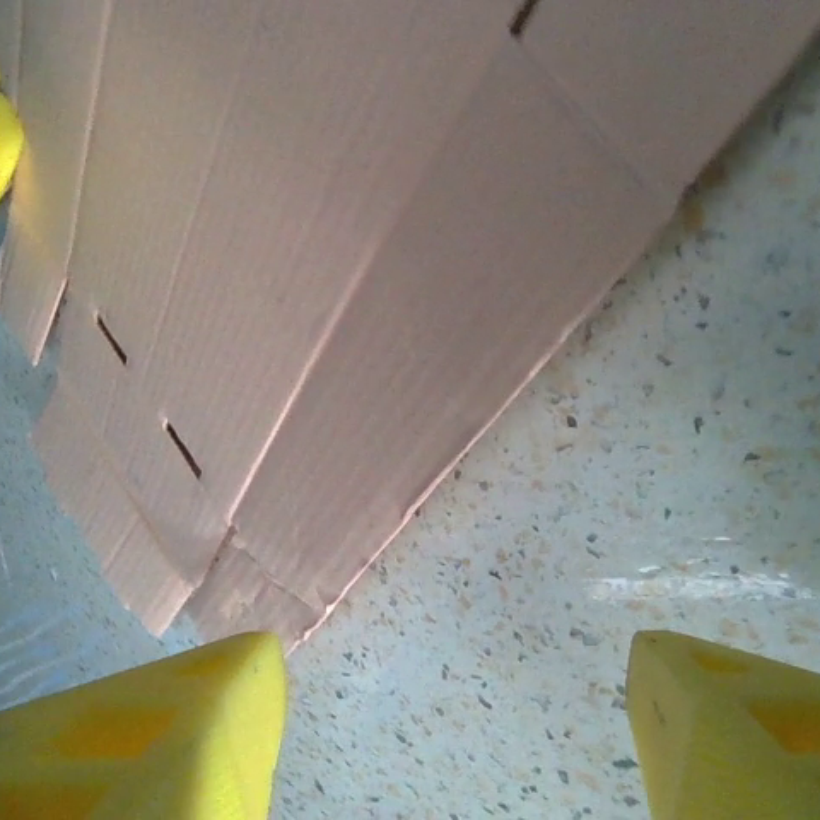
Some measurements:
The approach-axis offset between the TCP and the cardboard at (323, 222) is 7.5 centimetres.
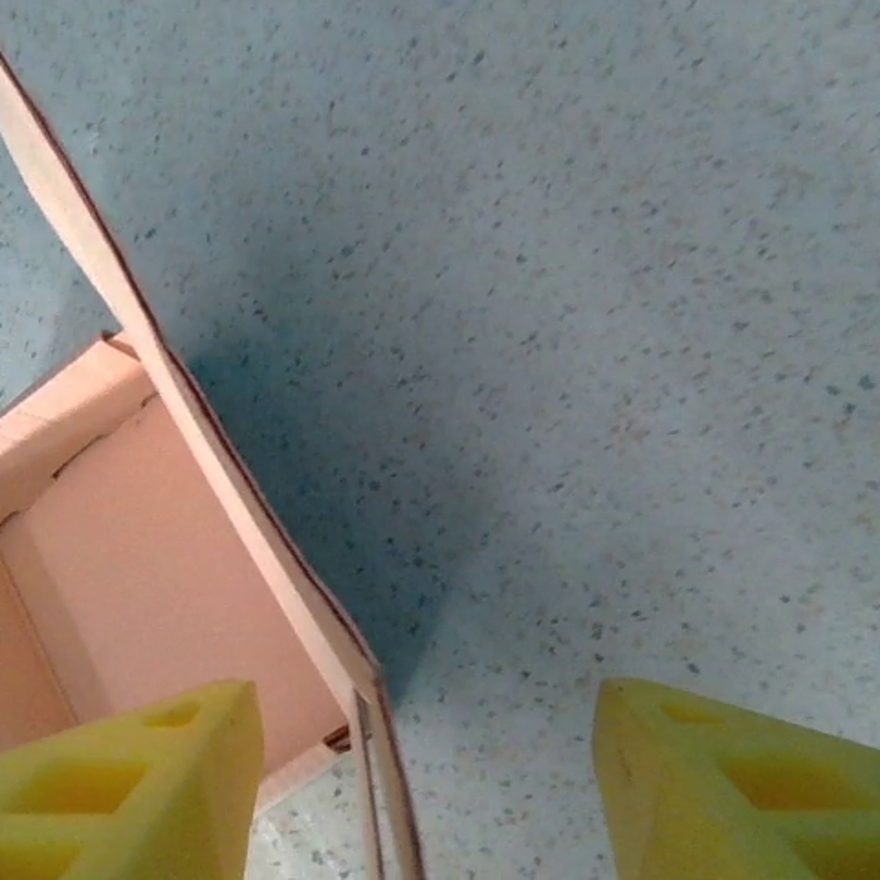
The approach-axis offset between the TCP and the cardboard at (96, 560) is 15.0 centimetres.
